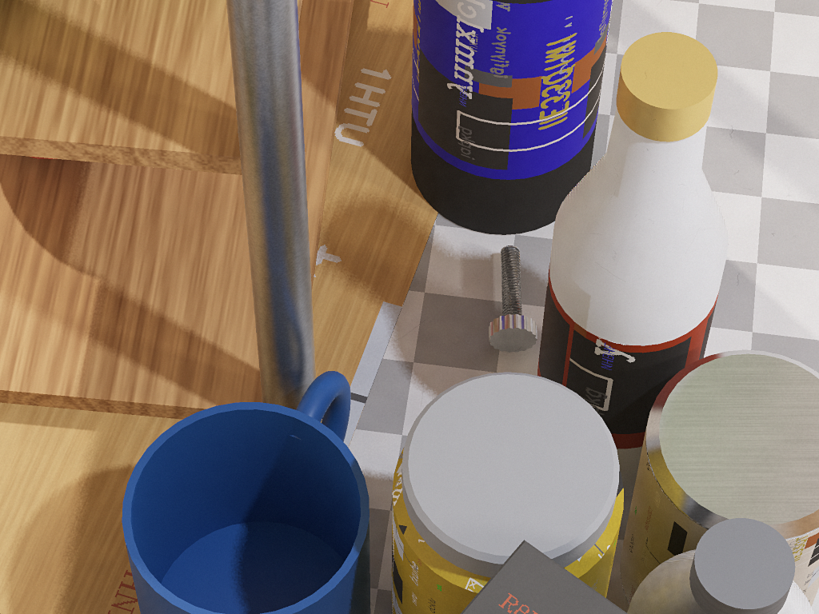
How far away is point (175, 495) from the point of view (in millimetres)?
840

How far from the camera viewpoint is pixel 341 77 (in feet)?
3.263

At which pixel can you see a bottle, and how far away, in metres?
(638, 247), 0.764 metres

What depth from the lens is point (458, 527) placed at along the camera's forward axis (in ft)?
2.422

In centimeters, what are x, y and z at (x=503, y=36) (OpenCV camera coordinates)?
(3.4, -9.9, 84.9)

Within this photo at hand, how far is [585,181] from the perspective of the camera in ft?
2.558

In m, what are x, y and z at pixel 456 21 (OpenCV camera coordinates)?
(0.017, -0.105, 0.853)

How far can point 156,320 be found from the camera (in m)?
0.925

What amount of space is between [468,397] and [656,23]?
31.3 centimetres

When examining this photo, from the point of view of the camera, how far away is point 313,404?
82.5 cm

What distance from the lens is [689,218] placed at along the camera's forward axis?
2.497ft

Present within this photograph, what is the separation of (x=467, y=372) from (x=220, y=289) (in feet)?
0.344

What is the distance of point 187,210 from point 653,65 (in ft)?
0.953

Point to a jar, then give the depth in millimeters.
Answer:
(501, 490), 745 millimeters

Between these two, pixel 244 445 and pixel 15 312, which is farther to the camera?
pixel 15 312

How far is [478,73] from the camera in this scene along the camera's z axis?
0.872 m

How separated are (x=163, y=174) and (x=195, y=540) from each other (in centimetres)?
16.7

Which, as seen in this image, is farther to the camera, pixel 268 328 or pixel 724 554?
pixel 268 328

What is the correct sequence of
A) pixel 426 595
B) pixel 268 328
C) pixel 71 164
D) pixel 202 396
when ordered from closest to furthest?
1. pixel 426 595
2. pixel 268 328
3. pixel 202 396
4. pixel 71 164
